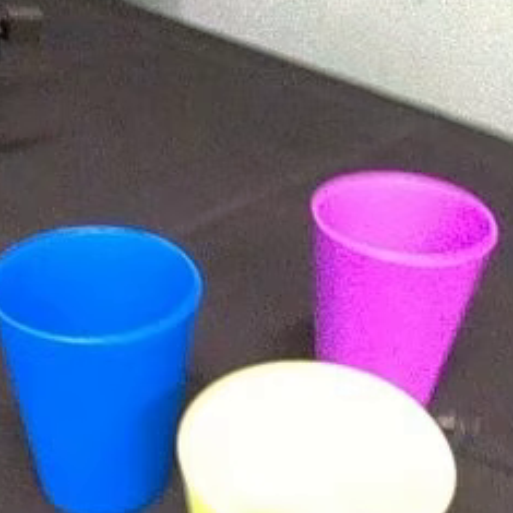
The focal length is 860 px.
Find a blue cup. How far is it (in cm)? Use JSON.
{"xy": [90, 363], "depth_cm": 23.7}
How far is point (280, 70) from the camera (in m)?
0.663
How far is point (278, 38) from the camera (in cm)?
105.1
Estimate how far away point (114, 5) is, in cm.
79.5
